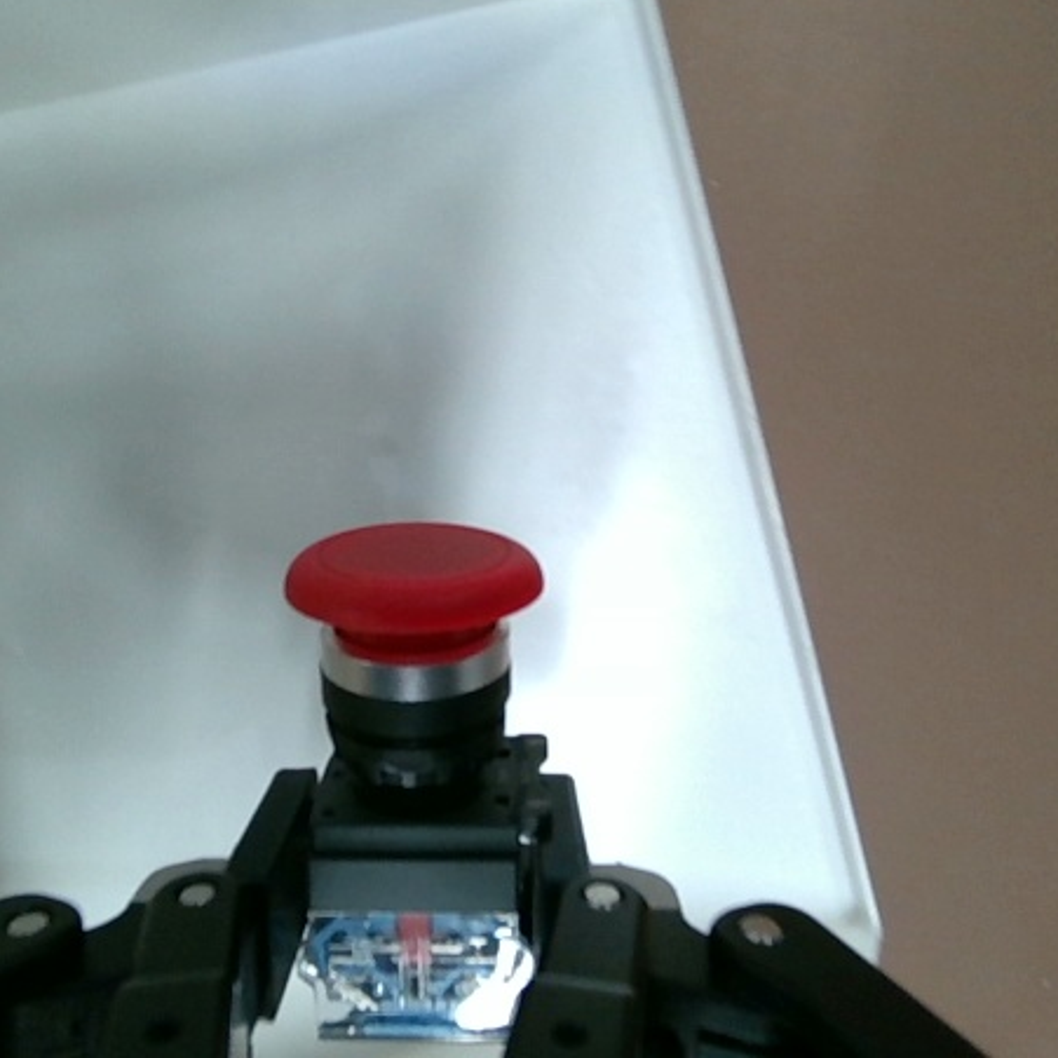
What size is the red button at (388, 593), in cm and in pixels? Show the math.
Physical span ≈ 3.8 cm
Opposite edges: (287, 593), (538, 593)
Apparent span = 538 - 287 = 251 px
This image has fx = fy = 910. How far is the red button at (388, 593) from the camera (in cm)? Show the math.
Depth = focal length · physical span / apparent span = 910 · 3.8 / 251 = 13.8 cm
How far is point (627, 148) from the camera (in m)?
0.228
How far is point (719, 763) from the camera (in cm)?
22.9
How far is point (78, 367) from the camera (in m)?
0.227
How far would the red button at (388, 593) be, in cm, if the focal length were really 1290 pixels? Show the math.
Depth = focal length · physical span / apparent span = 1290 · 3.8 / 251 = 19.5 cm
